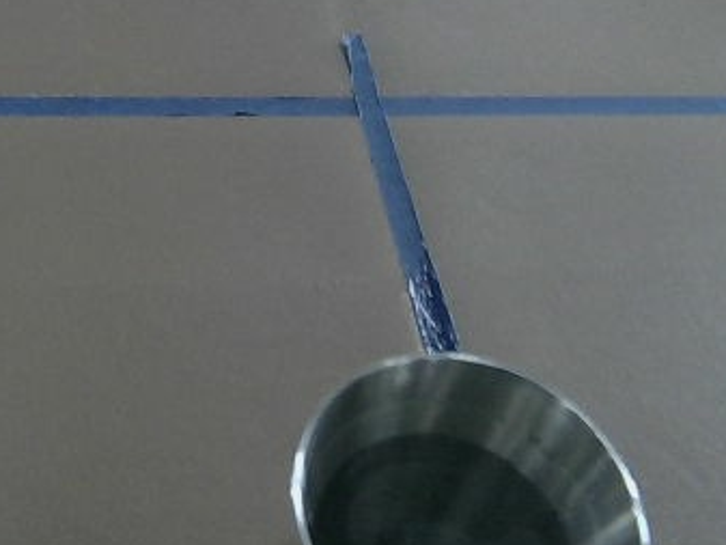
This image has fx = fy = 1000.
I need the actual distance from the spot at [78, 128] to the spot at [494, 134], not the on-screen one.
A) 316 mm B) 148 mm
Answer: B
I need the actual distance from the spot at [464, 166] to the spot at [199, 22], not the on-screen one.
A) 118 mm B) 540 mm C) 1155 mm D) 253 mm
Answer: A
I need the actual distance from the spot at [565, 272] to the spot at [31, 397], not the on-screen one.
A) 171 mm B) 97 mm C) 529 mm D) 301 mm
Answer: A
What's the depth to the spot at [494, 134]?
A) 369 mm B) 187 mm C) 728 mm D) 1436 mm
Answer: A
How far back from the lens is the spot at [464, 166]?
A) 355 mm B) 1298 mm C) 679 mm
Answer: A
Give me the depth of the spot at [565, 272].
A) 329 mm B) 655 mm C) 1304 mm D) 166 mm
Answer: A
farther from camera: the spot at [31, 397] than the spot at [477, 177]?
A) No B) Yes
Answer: A
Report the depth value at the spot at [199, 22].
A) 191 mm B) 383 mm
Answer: B
